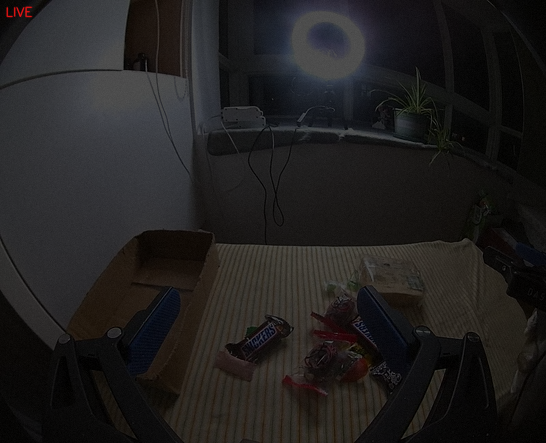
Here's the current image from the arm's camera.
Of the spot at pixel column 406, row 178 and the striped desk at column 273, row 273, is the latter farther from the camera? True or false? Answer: false
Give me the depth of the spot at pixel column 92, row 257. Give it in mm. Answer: around 251 mm
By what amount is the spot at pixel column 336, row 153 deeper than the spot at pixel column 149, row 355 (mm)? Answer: around 538 mm
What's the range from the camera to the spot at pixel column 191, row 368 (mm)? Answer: around 201 mm
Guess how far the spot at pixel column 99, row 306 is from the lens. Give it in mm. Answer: around 224 mm
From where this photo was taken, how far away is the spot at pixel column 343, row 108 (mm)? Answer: around 1165 mm
